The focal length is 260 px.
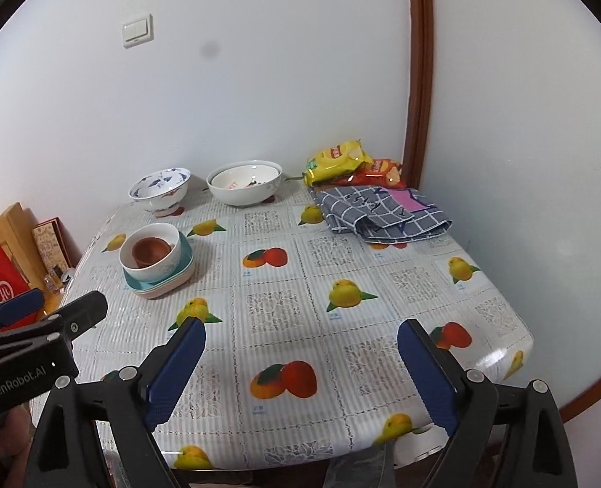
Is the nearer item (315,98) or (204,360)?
(204,360)

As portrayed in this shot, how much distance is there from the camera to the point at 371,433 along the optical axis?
9.24 inches

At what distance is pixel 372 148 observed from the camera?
0.778m

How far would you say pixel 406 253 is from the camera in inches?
19.01

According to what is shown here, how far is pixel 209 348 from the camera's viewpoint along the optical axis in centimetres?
32.6

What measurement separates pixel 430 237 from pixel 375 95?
1.541ft

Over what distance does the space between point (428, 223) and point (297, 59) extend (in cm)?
54.5

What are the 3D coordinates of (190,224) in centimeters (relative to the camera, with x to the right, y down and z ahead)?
(-26.3, -4.9, 58.1)

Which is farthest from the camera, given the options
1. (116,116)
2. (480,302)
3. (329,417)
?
(116,116)

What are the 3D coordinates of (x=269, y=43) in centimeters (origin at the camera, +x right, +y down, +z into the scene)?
(-8.2, -53.5, 53.8)

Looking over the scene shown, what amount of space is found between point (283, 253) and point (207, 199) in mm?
326

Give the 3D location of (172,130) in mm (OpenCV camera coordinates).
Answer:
(-361, -323, 621)

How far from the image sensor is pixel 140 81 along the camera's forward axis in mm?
509

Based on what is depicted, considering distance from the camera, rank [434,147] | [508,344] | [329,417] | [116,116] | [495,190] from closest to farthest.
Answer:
[329,417] → [508,344] → [495,190] → [116,116] → [434,147]

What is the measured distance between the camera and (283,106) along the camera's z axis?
653 millimetres

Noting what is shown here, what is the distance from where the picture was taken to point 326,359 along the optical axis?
318 mm

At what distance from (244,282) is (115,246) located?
368mm

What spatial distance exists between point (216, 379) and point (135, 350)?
0.473 feet

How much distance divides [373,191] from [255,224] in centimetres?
28.4

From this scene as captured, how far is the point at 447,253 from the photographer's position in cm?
48.0

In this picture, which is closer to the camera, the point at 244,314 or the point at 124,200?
the point at 244,314

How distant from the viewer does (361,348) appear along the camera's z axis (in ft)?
1.079

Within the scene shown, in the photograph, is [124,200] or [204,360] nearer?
[204,360]
